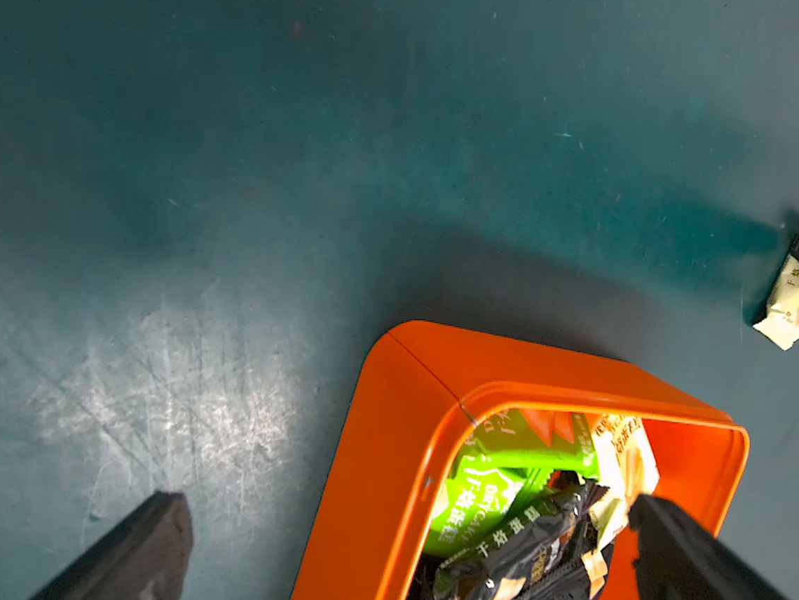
(1) Find the left/right offset of the black packet at (490, 571) relative to the tips of the gripper.
A. right by 1.2 inches
B. left by 1.2 inches
Solution: A
(2) my fingertips and the pale yellow packet at (798, 293), less than 20 inches apart?
A. No
B. Yes
Solution: B
